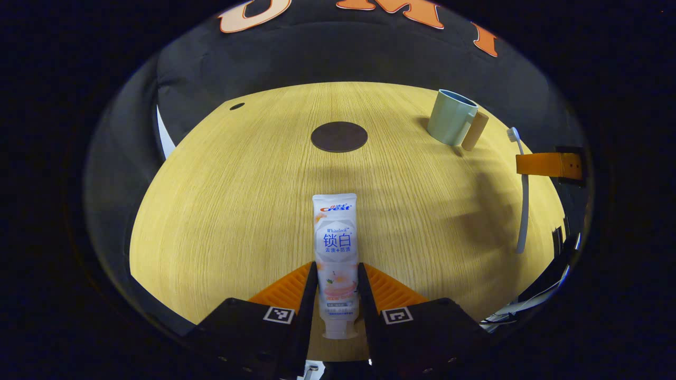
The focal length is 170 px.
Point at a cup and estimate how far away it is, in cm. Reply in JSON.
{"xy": [454, 111], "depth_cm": 19.8}
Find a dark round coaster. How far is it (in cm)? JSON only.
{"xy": [339, 136], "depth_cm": 27.1}
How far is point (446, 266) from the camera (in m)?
0.143
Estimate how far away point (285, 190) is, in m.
0.211
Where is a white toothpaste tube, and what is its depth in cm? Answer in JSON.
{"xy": [336, 256], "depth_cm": 12.2}
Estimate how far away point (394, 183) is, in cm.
21.0
